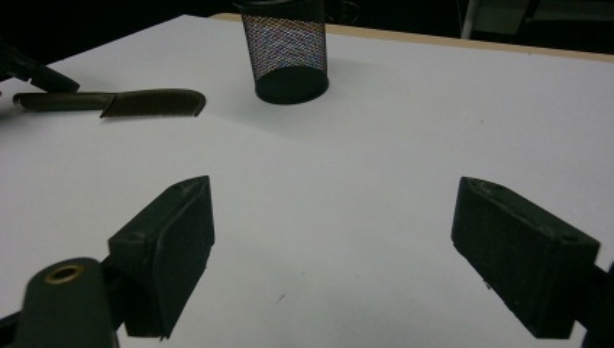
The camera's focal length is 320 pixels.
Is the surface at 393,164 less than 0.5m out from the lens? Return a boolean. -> True
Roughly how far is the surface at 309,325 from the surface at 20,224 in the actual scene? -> 0.227m
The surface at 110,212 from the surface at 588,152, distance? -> 0.360m
